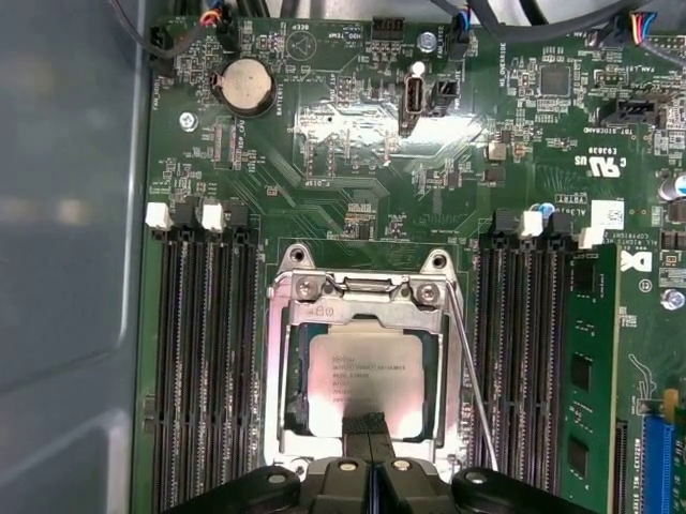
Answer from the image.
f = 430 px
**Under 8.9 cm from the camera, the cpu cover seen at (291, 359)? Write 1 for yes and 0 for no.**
0

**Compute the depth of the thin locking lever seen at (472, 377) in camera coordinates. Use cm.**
It's about 16.5 cm away.

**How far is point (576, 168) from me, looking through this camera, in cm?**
Looks like 16.8 cm.

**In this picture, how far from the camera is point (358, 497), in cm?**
About 8.8 cm from the camera.

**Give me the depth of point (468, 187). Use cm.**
16.9 cm, roughly.

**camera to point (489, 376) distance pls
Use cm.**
Estimated at 16.4 cm.

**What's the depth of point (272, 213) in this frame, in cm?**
Somewhere near 17.0 cm.

